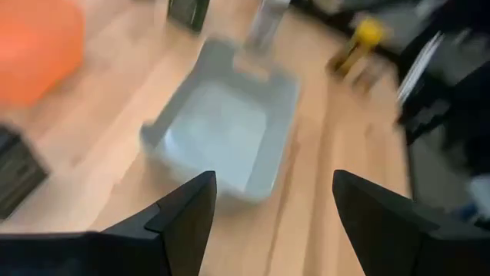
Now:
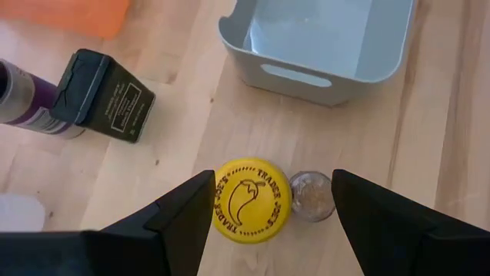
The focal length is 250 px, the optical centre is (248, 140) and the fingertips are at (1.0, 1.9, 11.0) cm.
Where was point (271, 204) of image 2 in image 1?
out of view
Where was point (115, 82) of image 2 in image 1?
[11, 155]
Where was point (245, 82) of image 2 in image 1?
[149, 181]
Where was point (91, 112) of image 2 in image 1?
out of view
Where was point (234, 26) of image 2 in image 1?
[152, 133]
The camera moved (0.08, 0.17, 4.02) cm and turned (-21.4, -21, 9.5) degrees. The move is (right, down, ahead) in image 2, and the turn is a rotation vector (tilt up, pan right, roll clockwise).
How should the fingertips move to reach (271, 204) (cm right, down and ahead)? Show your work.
Match in image 1: out of view, so can't triangulate
Estimated depth ~ 13.5 cm
Right of the camera = (x - centre x) * depth / focal length = (271 - 248) * 13.5 / 250 = 1.2 cm
Down from the camera = (y - centre y) * depth / focal length = (204 - 140) * 13.5 / 250 = 3.5 cm
From the fingertips = (right, down, depth) - fingertips = (1.2, 3.5, 13.5) - (1.0, 1.9, 11.0) = (0.2, 1.6, 2.5) cm
Would the fingertips close on that exact spot? no
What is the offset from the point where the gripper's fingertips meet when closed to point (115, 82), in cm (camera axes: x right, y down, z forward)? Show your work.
Match in image 1: (11, 155)
Lens distortion: small
Without the rotation = (11, 155) rotated by (21.4, 21, -9.5) degrees = (139, 91)
Shift in x = 139 - 115 = 24 px
Pixels from centre = 139 - 248 = -109 px
Depth = (focal length * move right - pixels from centre * move ahead) / shift = (250 * 0.08 - (-109) * 4.02) / 24 = (20 - (-438.18)) / 24 = 458.18 / 24 = 19.1 cm
Right of the camera ~ -10.3 cm
Down from the camera ~ -4.5 cm
From the fingertips = (right, down, depth) - fingertips = (-10.3, -4.5, 19.1) - (1.0, 1.9, 11.0) = (-11.3, -6.4, 8.1) cm
Would the fingertips close on that exact spot? no
